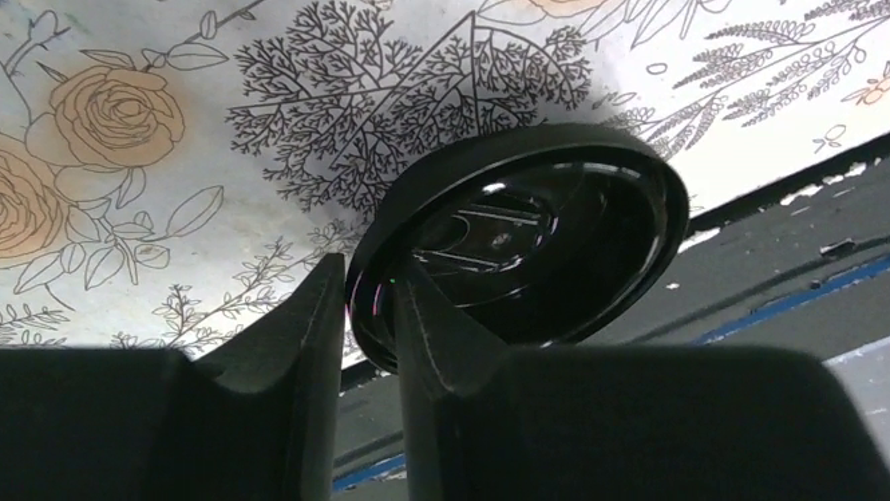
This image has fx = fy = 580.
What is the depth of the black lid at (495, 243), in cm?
14.6
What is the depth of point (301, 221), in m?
0.152
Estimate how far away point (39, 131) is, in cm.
12.4
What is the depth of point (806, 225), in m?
0.192
